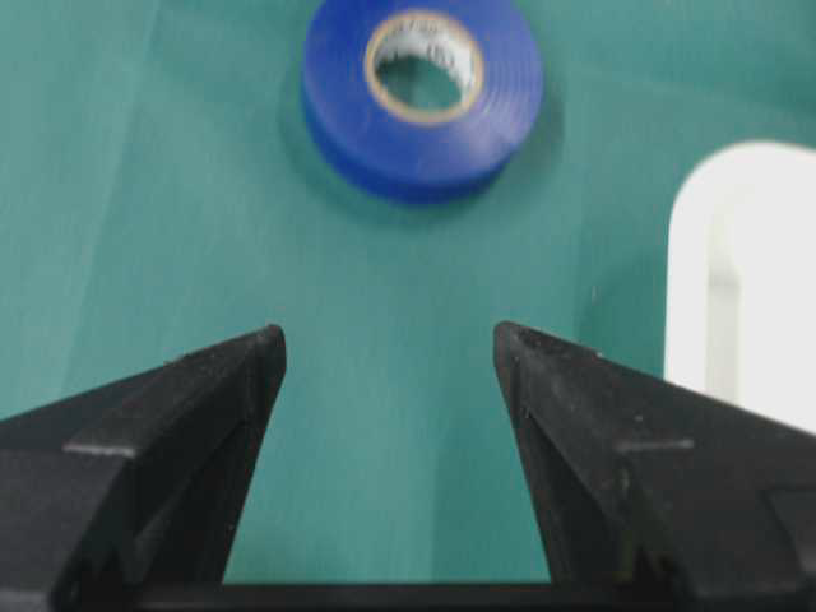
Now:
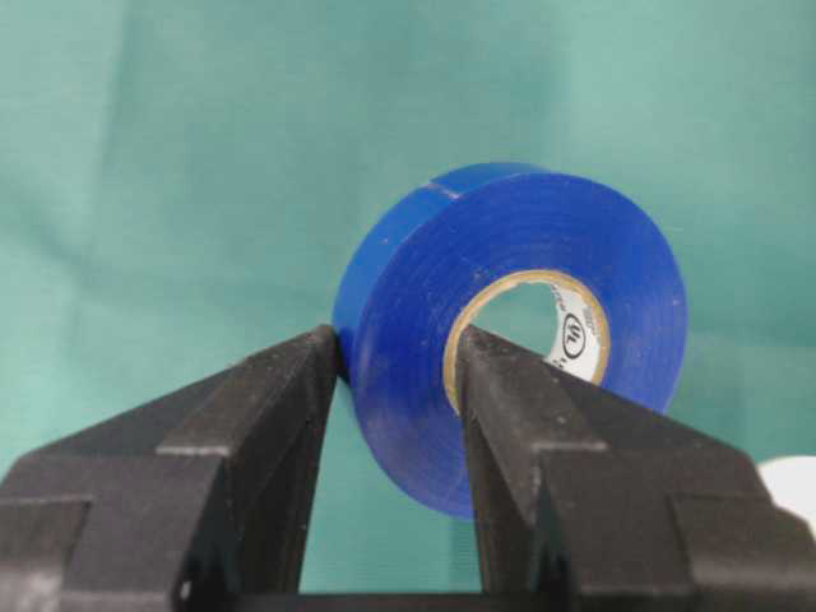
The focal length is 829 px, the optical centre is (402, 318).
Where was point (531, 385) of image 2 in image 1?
on the gripper
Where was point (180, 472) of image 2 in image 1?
on the gripper
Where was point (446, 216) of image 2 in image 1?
out of view
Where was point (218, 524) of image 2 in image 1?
on the gripper
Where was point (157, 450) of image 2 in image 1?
on the gripper
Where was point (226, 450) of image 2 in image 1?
on the gripper
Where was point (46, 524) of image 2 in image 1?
on the gripper
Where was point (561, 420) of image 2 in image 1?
on the gripper
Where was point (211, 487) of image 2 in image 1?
on the gripper
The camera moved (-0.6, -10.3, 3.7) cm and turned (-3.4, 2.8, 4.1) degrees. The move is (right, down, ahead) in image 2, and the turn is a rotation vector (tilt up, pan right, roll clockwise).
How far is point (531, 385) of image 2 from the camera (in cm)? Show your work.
In image 1: it moves with the camera, so can't triangulate
Depth by eye ≈ 11.1 cm
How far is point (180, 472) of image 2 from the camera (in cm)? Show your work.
In image 1: it moves with the camera, so can't triangulate
Depth by eye ≈ 8.4 cm
